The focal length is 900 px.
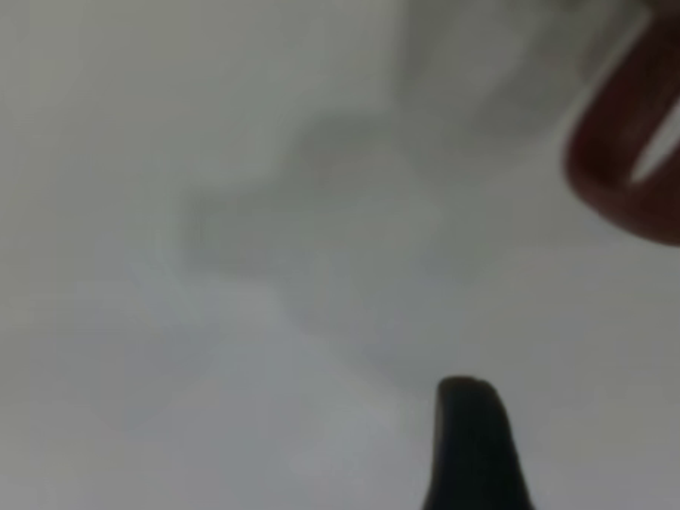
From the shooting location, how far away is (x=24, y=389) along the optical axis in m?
0.274

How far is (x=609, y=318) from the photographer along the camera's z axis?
247 millimetres

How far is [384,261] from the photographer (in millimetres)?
246

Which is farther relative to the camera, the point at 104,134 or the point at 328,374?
the point at 328,374

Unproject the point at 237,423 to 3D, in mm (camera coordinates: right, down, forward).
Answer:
(-30, 50, 271)

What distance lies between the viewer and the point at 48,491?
28.8cm

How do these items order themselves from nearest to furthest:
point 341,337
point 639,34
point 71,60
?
point 639,34, point 71,60, point 341,337

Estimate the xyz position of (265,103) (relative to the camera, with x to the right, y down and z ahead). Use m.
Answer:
(-0.019, -0.039, 0.233)

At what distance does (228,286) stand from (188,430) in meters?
0.050

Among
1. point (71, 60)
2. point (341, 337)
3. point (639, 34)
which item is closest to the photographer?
point (639, 34)

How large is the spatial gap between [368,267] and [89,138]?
0.082 meters

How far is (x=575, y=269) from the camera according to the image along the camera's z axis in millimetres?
242

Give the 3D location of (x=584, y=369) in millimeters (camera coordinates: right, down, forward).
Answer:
(67, 32, 253)

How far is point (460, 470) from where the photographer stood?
10.7cm

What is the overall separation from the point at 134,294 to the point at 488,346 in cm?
10.1

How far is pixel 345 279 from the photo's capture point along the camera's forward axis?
250mm

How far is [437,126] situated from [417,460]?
0.457 feet

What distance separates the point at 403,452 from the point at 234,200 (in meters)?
0.147

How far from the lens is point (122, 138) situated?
0.787 feet

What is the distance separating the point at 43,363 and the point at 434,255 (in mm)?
120

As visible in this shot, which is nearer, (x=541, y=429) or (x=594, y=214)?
(x=594, y=214)

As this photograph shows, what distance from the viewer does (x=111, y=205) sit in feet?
0.812

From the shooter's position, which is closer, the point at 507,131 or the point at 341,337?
the point at 507,131
